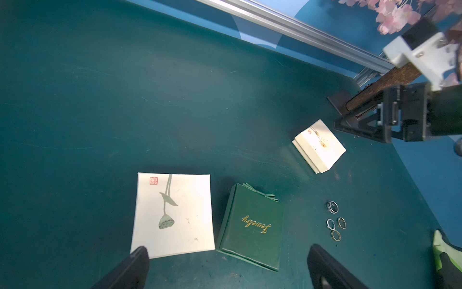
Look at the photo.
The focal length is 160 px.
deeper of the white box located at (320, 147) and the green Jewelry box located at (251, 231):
The white box
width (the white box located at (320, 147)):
0.084 m
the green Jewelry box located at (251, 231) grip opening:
0.084 m
